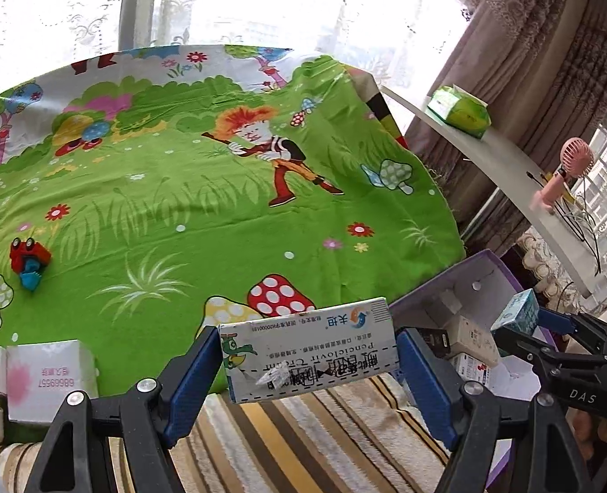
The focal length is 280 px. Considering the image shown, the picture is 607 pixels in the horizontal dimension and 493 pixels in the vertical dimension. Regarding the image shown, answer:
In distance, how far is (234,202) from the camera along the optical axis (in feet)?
1.075

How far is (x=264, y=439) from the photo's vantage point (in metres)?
0.121

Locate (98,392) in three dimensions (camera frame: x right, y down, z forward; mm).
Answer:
(-167, 116, 153)

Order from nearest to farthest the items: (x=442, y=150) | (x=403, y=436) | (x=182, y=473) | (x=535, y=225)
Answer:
1. (x=182, y=473)
2. (x=403, y=436)
3. (x=535, y=225)
4. (x=442, y=150)

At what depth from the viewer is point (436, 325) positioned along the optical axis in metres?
0.401

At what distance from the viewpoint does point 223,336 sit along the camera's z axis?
100 millimetres

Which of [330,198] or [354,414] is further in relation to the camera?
[330,198]

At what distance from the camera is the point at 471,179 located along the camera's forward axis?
3.531 ft

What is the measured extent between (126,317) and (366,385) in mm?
205

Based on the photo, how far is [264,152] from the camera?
416mm

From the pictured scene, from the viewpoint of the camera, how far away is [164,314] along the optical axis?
217mm

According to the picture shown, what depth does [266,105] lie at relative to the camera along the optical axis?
47.6 cm

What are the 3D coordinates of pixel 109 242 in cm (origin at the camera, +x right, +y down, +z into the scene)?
(-21.0, -0.7, 24.6)

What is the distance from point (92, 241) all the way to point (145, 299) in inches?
4.14

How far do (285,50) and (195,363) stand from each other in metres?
0.702

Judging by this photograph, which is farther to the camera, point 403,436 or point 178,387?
point 403,436

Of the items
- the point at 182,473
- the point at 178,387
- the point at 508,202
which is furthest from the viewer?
the point at 508,202

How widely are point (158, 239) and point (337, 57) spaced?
2.099 ft

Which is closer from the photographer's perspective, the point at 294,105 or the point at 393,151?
the point at 393,151

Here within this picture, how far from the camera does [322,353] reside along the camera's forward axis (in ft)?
0.335

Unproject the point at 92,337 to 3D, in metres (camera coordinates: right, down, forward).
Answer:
(-0.187, 0.078, 0.181)

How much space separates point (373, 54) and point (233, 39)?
38.1cm

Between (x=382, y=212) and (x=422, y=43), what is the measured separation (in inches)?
27.35
